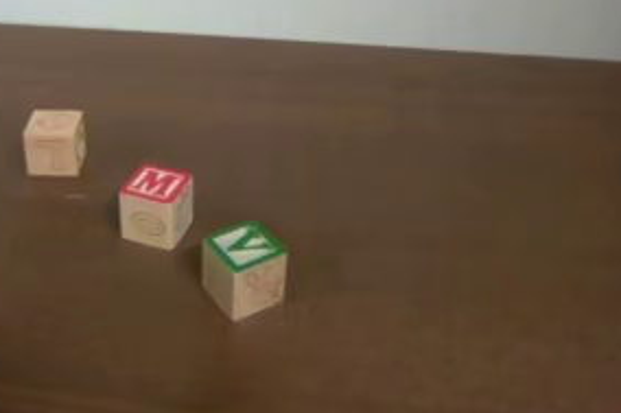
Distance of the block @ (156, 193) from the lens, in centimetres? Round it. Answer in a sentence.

The camera sees the block @ (156, 193) at a depth of 37 cm.

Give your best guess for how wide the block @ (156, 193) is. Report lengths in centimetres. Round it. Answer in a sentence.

Measured across, the block @ (156, 193) comes to 4 cm.

